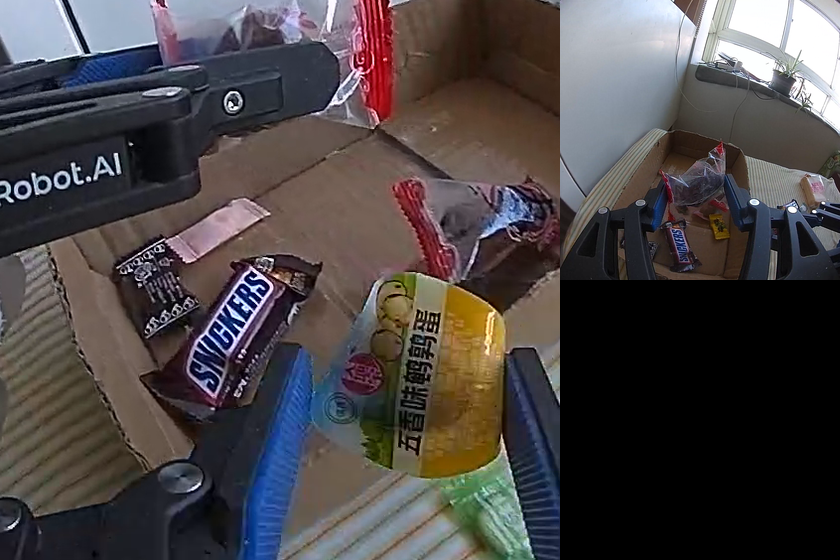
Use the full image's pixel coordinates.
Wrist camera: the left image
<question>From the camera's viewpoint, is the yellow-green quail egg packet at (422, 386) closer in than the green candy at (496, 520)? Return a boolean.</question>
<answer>true</answer>
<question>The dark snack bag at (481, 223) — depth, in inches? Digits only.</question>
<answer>8</answer>
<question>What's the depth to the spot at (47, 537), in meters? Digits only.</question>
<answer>0.08</answer>
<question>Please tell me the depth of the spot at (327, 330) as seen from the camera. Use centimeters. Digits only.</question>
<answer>25</answer>
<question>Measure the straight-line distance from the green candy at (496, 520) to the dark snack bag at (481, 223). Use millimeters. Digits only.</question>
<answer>105</answer>
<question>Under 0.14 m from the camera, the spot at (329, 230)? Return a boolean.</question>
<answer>false</answer>
